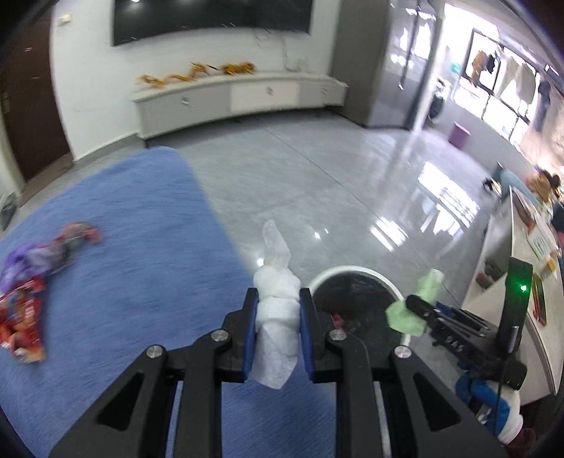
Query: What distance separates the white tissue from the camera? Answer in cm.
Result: 10.4
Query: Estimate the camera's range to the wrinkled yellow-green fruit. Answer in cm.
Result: not in the image
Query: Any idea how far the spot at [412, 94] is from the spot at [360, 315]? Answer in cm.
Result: 249.0
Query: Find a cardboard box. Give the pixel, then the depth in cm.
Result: cardboard box not found
